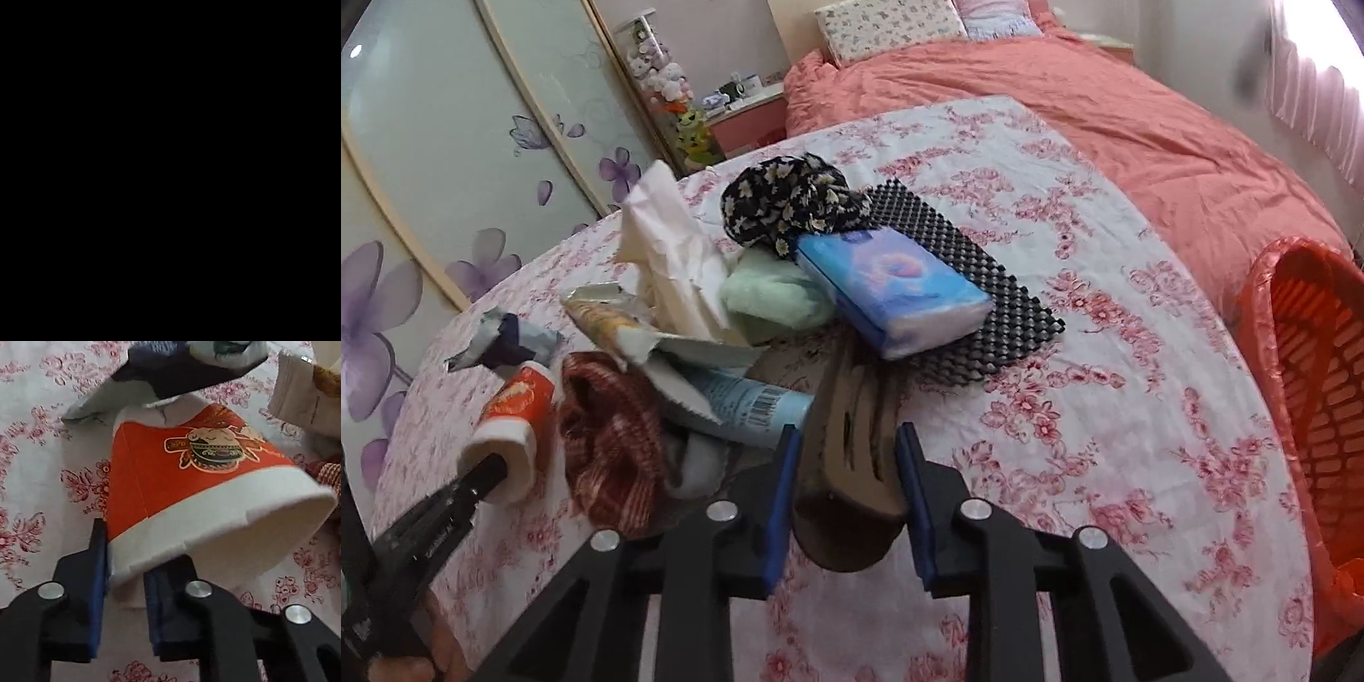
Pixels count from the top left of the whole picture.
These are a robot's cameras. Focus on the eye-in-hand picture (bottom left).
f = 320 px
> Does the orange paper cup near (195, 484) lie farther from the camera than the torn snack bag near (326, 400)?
no
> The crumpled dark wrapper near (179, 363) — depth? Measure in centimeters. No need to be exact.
12
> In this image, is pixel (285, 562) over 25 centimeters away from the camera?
no
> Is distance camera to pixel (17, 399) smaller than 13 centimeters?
no
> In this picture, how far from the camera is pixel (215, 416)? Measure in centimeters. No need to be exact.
13
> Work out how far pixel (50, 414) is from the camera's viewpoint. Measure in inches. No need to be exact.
7
